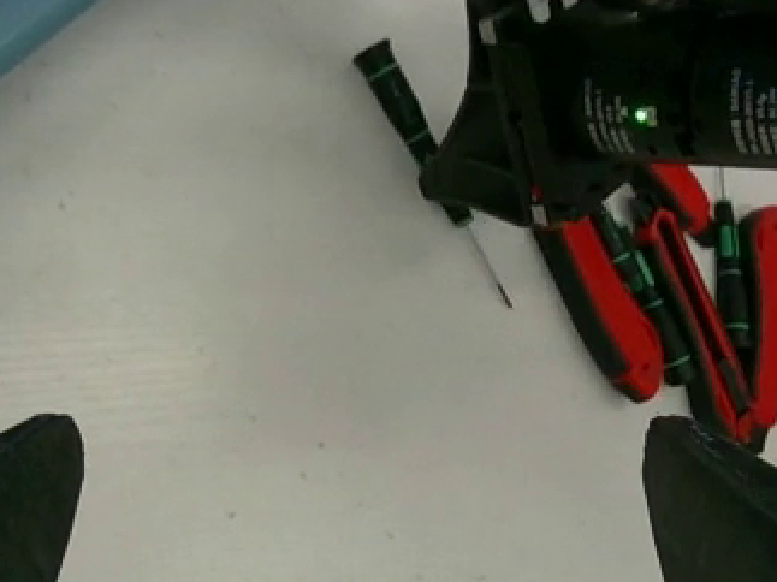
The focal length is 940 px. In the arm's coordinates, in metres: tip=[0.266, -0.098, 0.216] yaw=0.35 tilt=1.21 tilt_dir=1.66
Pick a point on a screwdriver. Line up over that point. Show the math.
Screwdriver: at (376, 63)
Spot straight below the gripper: (23, 506)
Offset right in the image ≈ 0.135 m
Offset up in the image ≈ 0.205 m
Image right, in the arm's axes = (cos(yaw), sin(yaw)) = (cos(0.35), sin(0.35)) = (0.939, 0.343)
Image up, in the arm's axes = (-sin(yaw), cos(yaw)) = (-0.343, 0.939)
Move = offset right · image right + offset up · image up = 0.135 · (0.939, 0.343) + 0.205 · (-0.343, 0.939) = (0.056, 0.239) m
Goal = tip + move = (0.266, -0.098) + (0.056, 0.239) = (0.322, 0.141) m
Length of the move = √(0.056² + 0.239²) = 0.245 m
Already lined up (within 0.02 m)? 0.245 ≥ 0.02, so no
